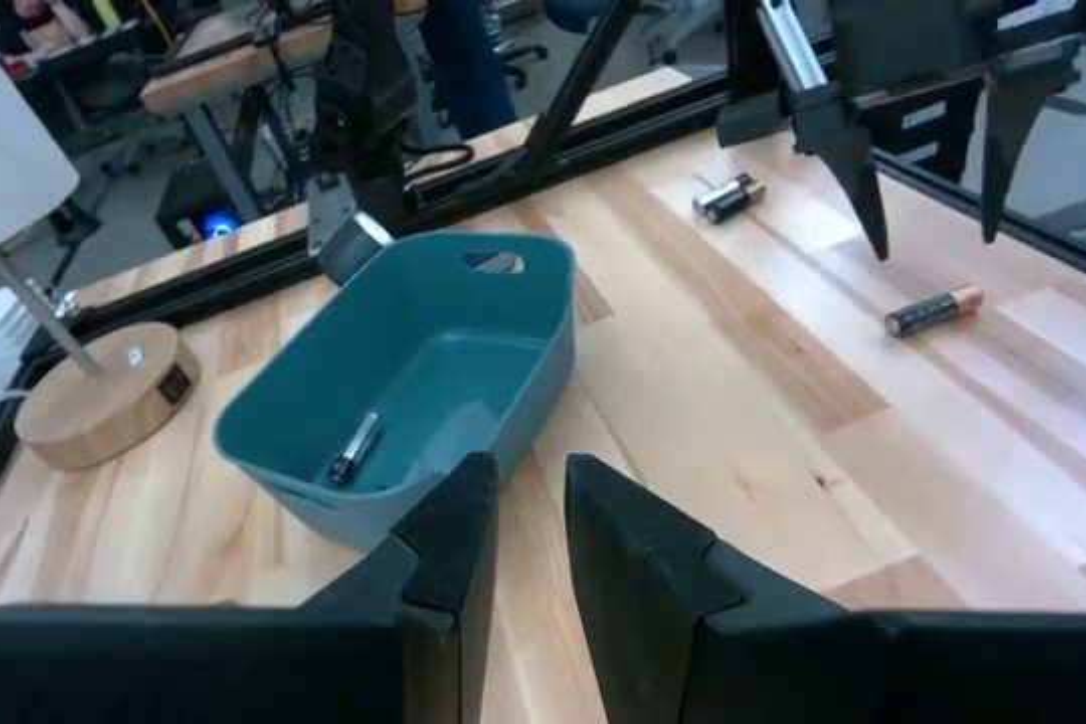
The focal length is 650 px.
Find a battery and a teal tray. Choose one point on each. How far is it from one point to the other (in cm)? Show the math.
Battery: at (938, 310), depth ≈ 34.8 cm
Teal tray: at (433, 348), depth ≈ 46.2 cm
Gap across the image ≈ 28.0 cm
Depth gap = 46.2 − 34.8 = 11.4 cm
Total distance = √(gap across the image² + depth gap²) = √(28.0² + 11.4²) = 30.2 cm
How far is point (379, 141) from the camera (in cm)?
56.6
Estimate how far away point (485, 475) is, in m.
0.093
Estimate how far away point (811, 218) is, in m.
0.457
